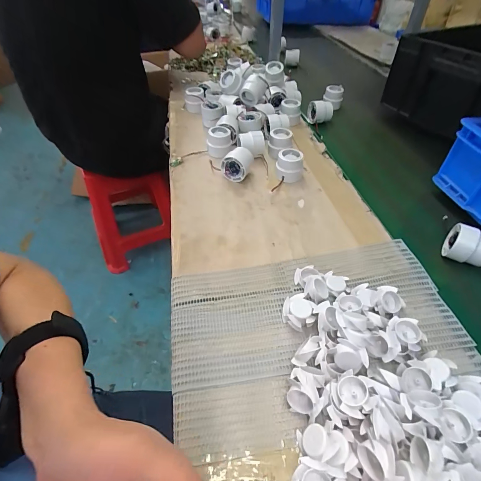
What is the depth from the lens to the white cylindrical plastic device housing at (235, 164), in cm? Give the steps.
Edges: (248, 149), (226, 178)
True size across the line of sight: about 7.3 cm
Apparent size = sqrt((248 - 226)^2 + (178 - 149)^2) = 36 px
Focal length: about 290 px
Depth = focal length * true size / apparent size = 290 * 7.3 / 36 = 58.8 cm
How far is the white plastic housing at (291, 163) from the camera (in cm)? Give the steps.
Edges: (289, 148), (289, 183)
True size across the line of sight: about 7.1 cm
Apparent size = 183 - 148 = 35 px
Depth = focal length * true size / apparent size = 290 * 7.1 / 35 = 58.8 cm
